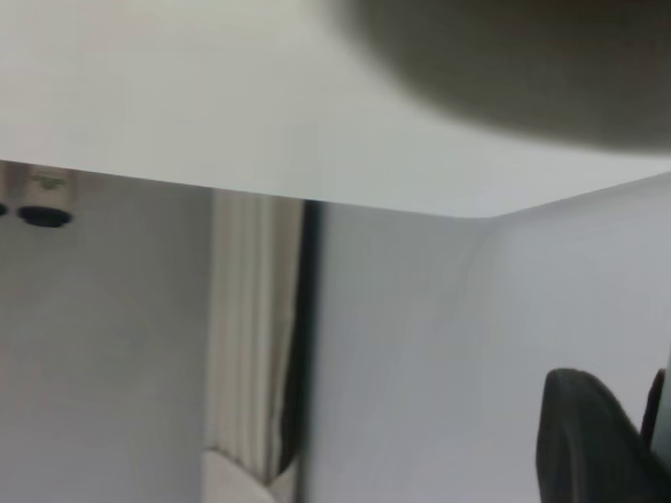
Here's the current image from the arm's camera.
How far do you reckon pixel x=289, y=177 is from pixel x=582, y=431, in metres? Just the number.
0.435
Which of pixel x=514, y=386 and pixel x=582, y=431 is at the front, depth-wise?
pixel x=582, y=431
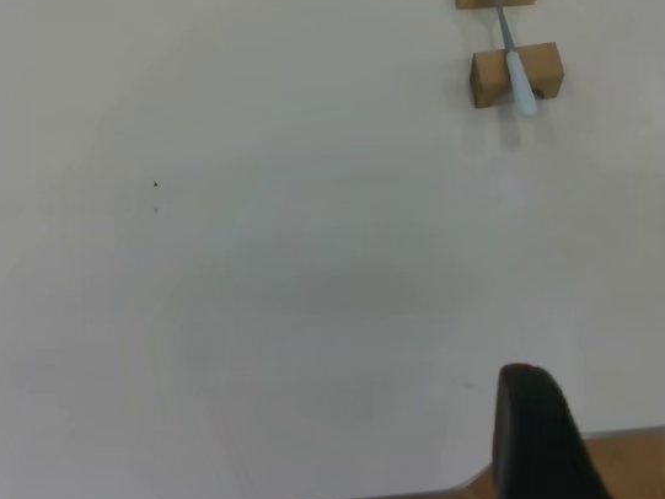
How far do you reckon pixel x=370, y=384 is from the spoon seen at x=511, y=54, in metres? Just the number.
0.253
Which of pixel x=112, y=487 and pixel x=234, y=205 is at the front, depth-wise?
pixel x=112, y=487
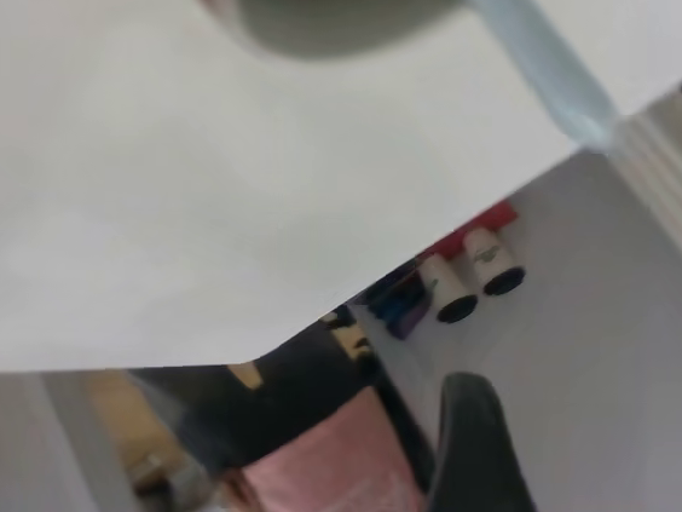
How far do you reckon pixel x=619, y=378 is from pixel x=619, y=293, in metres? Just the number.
0.150
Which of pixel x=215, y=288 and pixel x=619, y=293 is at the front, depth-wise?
pixel x=215, y=288
